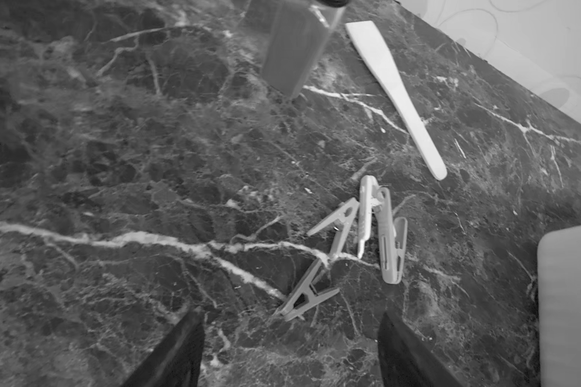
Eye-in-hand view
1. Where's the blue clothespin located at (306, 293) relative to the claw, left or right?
Right, no doubt.
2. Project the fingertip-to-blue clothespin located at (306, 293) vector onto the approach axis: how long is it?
The blue clothespin located at (306, 293): 7.2 centimeters.
